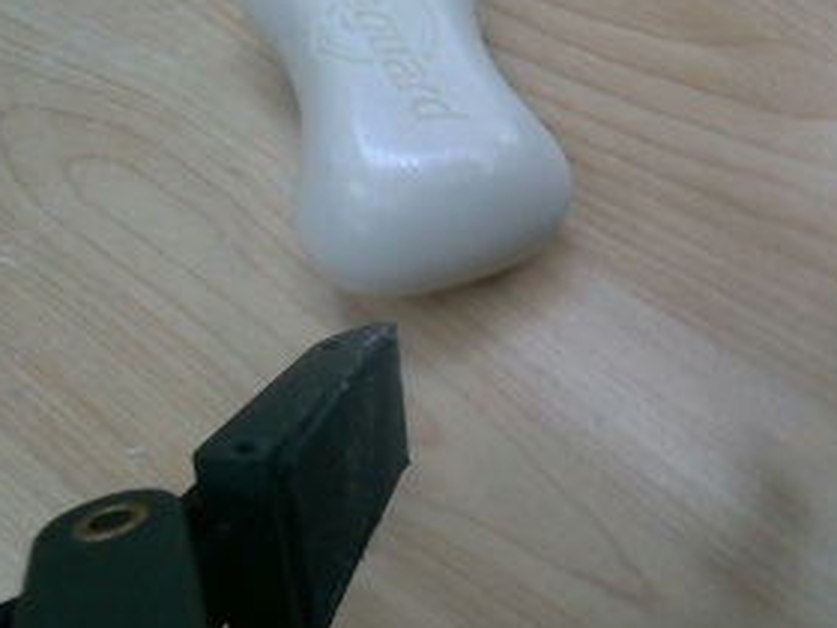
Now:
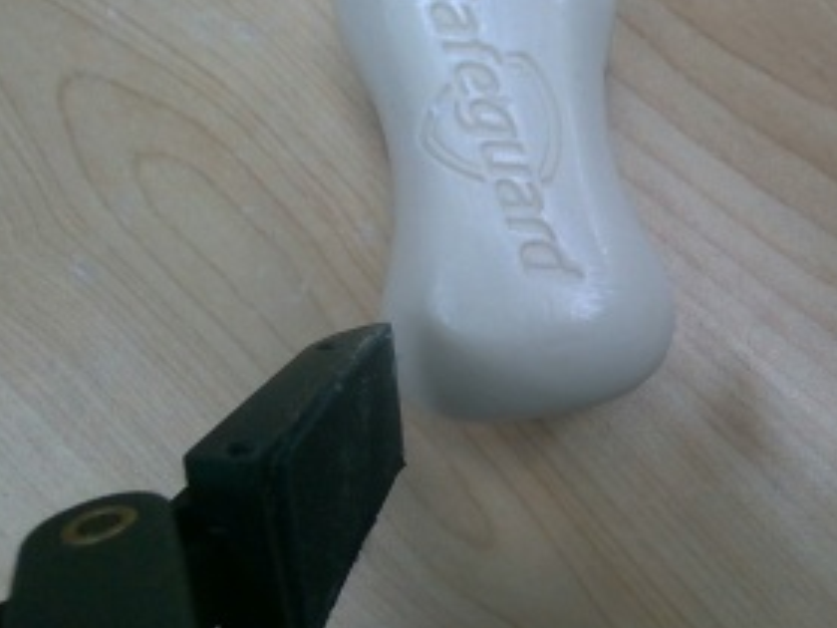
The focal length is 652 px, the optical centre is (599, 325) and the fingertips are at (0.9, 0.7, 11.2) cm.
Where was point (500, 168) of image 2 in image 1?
[386, 53]
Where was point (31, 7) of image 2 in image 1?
out of view
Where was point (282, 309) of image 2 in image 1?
[208, 261]
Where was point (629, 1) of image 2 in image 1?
out of view
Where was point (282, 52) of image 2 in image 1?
[201, 67]
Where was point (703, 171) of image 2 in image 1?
[585, 100]
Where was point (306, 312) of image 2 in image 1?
[232, 260]
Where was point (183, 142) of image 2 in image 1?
[111, 143]
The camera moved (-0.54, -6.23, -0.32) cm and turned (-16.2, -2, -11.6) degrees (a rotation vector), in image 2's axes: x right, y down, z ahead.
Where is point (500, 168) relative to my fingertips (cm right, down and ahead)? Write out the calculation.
Match in image 1: (386, 53)
Lens distortion: small
Corrected for the turn = (386, 53) rotated by (16.2, 2, 11.6) degrees = (463, -240)
Shift in y = -240 - 168 = -408 px
Pixels from centre = -240 - 325 = -565 px
Depth = (focal length × move down - pixels from centre × move ahead) / shift = (652 × (-6.23) - (-565) × (-0.32)) / (-408) = (-4061.96 - 180.8) / (-408) = -4242.76 / (-408) = 10.4 cm
Right of the camera = (x - centre x) × depth / focal length = (500 - 599) × 10.4 / 652 = -1.6 cm
Down from the camera = (y - centre y) × depth / focal length = (168 - 325) × 10.4 / 652 = -2.5 cm
Offset = (right, down, depth) - fingertips = (-1.6, -2.5, 10.4) - (0.9, 0.7, 11.2) = (-2.5, -3.2, -0.8) cm
Would the fingertips close on that exact spot? no
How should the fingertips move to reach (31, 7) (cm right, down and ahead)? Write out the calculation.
Match in image 1: out of view, so can't triangulate
Depth ≈ 13.1 cm
Right of the camera = (x - centre x) × depth / focal length = (31 - 599) × 13.1 / 652 = -11.4 cm
Down from the camera = (y - centre y) × depth / focal length = (7 - 325) × 13.1 / 652 = -6.4 cm
Offset = (right, down, depth) - fingertips = (-11.4, -6.4, 13.1) - (0.9, 0.7, 11.2) = (-12.3, -7.1, 1.9) cm
Would the fingertips close on that exact spot? no
